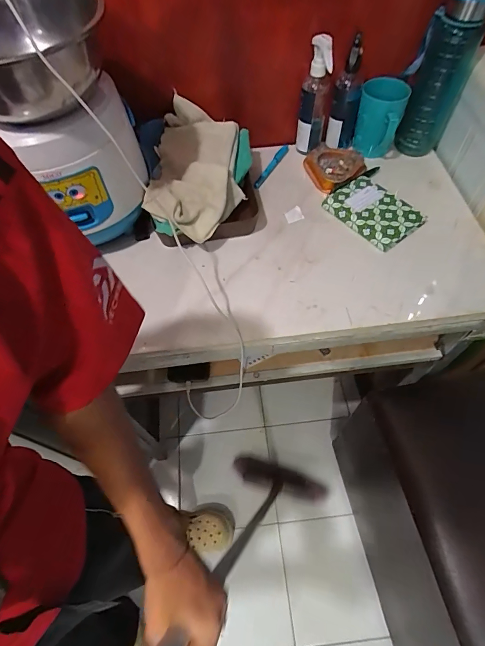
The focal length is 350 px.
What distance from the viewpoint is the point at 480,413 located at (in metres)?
0.66

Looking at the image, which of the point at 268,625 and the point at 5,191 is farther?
the point at 268,625

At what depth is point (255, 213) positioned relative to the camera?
1.953ft

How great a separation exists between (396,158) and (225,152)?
0.35 m

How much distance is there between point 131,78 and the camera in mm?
603

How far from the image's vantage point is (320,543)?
1.02 meters

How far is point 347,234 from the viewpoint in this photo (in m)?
0.62

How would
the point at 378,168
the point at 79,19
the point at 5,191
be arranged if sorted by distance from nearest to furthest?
the point at 5,191, the point at 79,19, the point at 378,168

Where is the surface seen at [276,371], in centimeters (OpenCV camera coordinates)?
(6.4, 9.4, 66.1)

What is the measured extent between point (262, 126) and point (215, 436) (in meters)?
0.91

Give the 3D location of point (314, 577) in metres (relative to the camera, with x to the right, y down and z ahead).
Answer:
(0.210, 0.740, 0.980)

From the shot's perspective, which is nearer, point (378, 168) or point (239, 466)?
point (378, 168)

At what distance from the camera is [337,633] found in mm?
893

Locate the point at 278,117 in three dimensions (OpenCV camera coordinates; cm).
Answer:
(7.4, -42.0, 74.8)

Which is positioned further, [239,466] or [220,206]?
[239,466]

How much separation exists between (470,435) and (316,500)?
1.831 feet

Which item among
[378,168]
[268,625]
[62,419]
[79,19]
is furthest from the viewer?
[268,625]

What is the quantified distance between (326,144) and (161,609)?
808 millimetres

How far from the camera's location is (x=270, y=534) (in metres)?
1.05

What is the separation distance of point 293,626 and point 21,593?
93.5 centimetres

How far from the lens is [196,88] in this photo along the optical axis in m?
0.79

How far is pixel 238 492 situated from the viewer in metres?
1.06

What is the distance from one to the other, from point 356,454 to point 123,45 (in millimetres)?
1080
